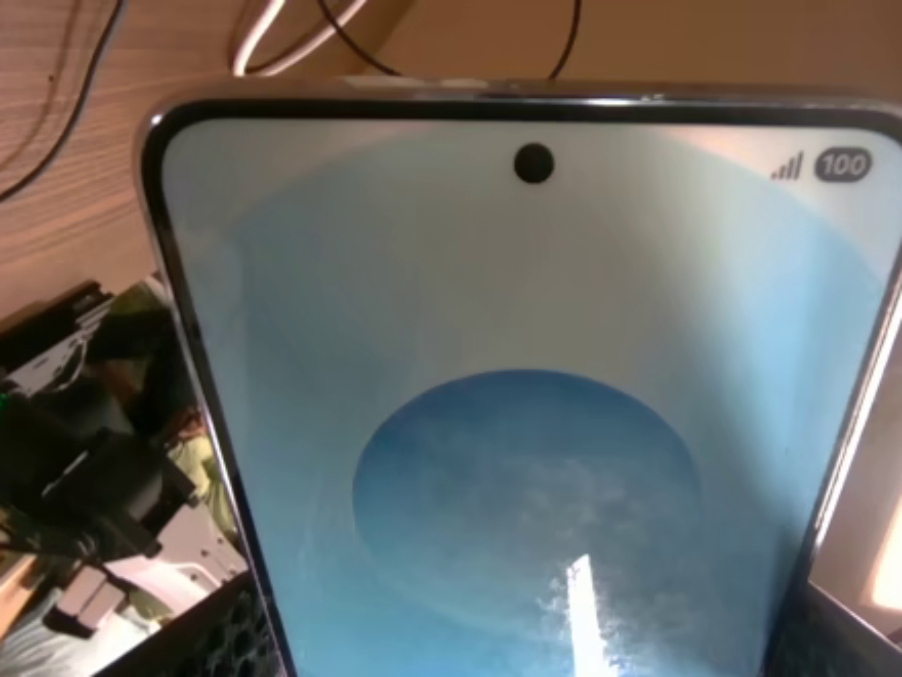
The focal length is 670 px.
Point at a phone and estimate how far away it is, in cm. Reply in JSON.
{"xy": [538, 294], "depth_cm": 6.3}
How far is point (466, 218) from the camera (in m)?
0.060
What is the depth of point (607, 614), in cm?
8.4
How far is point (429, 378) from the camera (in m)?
0.068
